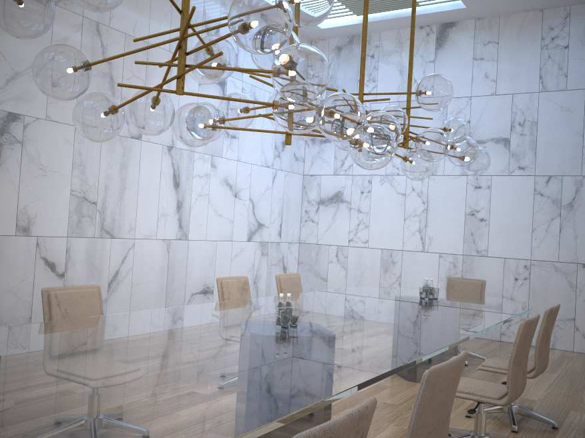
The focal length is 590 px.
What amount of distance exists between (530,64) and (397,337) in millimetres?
6602

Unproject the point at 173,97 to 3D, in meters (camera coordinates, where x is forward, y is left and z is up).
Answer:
(7.94, 1.59, 1.63)

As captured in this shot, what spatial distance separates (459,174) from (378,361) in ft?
22.4

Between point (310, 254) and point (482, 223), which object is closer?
point (482, 223)

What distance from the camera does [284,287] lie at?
644 centimetres

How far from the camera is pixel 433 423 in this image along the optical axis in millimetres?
2399

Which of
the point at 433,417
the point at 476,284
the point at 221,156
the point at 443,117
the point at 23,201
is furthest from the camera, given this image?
the point at 443,117

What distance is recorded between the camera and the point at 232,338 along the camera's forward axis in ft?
11.3

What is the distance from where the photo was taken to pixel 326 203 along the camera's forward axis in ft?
34.8

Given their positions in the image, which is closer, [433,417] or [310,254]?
[433,417]

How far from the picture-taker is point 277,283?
6.37m

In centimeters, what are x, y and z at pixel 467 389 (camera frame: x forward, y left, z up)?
(408, -121, -118)

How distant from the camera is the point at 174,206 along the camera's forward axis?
8.04 m

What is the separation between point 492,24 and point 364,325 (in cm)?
675

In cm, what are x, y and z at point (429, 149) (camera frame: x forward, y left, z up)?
(472, -110, 55)

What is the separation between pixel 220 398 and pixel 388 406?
3.28m

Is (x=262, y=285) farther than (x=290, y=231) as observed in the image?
No

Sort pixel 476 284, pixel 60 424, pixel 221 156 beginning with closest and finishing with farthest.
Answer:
pixel 60 424 < pixel 476 284 < pixel 221 156

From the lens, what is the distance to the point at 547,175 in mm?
8665

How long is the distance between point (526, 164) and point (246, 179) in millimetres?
4265

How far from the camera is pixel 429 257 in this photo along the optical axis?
9.55m

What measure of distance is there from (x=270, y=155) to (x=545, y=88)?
437 cm

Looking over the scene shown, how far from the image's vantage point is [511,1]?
856 centimetres
